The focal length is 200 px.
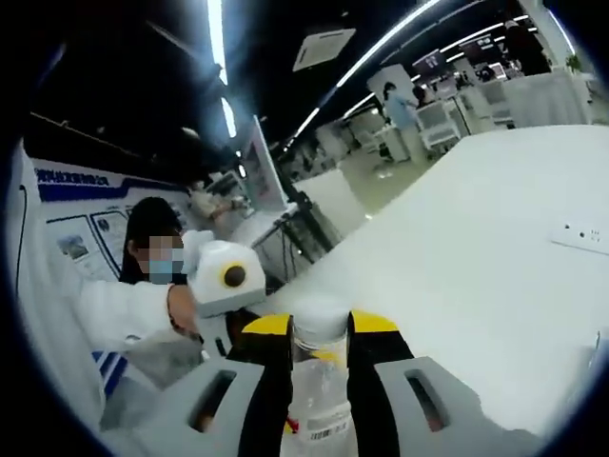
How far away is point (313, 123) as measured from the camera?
4.660m

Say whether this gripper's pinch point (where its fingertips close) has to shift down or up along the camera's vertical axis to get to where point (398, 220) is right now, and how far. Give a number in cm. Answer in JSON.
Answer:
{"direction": "up", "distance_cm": 5.8}

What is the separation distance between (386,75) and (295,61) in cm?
272.4

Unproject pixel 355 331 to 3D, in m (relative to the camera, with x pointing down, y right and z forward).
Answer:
(0.052, 0.019, 0.085)

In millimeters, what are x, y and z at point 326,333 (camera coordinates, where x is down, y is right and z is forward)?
(61, 6, 97)

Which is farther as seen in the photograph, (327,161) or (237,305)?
(327,161)

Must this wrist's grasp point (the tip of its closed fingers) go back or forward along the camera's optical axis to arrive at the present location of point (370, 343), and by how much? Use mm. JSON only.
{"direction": "back", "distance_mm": 54}

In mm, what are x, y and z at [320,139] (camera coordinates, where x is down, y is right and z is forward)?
(-2059, 103, 4764)

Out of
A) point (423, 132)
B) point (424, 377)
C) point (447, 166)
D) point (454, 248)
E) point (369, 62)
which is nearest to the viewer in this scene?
point (424, 377)

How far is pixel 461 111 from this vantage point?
225.4 cm

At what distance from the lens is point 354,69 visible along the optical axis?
3.707m

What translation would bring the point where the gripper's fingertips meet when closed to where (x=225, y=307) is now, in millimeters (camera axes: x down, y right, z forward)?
(26, -98, 38)

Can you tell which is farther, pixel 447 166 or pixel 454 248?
pixel 447 166

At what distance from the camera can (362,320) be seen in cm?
9.5

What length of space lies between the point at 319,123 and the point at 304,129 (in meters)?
0.389

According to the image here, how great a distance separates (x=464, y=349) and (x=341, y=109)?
5311mm

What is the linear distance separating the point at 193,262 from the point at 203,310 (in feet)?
0.155

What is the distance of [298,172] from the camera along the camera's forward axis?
4991 mm

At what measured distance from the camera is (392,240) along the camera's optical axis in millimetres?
401

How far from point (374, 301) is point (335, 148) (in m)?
4.941

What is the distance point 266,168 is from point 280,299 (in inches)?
12.73

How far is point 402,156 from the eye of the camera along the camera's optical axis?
3722mm

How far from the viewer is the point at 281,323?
9.1 centimetres

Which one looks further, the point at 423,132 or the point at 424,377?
the point at 423,132

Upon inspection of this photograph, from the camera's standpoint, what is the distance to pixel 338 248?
0.515m

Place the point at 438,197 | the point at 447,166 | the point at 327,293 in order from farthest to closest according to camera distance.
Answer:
1. the point at 447,166
2. the point at 438,197
3. the point at 327,293

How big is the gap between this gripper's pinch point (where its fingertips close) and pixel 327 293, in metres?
0.254
